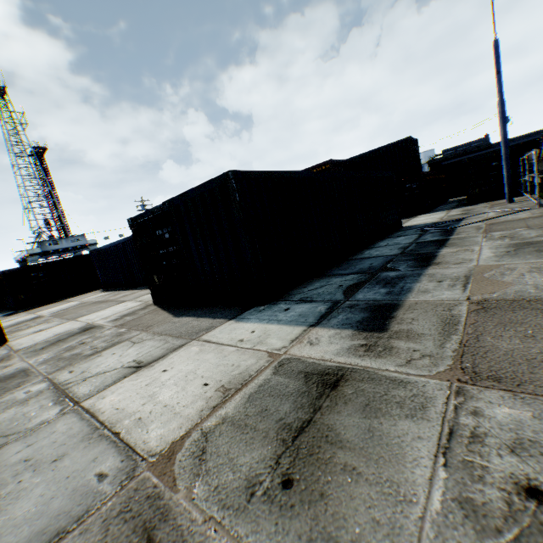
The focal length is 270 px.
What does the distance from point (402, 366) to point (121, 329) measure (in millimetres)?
6777

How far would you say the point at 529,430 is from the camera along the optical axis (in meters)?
1.80

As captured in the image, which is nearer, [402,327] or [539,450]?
[539,450]

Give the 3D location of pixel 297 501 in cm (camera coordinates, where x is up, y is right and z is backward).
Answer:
(-144, 16, -170)

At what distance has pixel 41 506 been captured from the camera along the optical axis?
2.12 metres

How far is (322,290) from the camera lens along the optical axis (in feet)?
20.5

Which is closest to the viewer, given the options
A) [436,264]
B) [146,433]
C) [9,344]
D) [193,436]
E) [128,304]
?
[193,436]

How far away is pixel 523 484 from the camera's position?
1.51 metres

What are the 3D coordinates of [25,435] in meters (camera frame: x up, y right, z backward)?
(-1.92, -2.87, -3.17)

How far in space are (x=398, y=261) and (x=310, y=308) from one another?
349cm

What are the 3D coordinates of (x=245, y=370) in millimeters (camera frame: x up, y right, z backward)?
(-1264, -331, -3471)

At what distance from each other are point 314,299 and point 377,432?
12.3 ft

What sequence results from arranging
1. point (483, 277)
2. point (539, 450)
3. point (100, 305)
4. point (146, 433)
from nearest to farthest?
point (539, 450) < point (146, 433) < point (483, 277) < point (100, 305)

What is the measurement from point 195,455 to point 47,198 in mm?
68187

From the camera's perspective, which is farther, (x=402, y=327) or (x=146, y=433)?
(x=402, y=327)

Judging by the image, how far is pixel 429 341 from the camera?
313 centimetres

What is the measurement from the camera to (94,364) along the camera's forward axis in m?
4.98

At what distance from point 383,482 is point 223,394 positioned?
1.84 m

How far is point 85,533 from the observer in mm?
1822

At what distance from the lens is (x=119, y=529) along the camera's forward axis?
1791mm

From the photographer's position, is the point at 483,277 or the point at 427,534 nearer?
the point at 427,534

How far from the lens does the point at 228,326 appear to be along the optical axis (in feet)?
17.5

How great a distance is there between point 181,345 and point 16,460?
7.89 feet
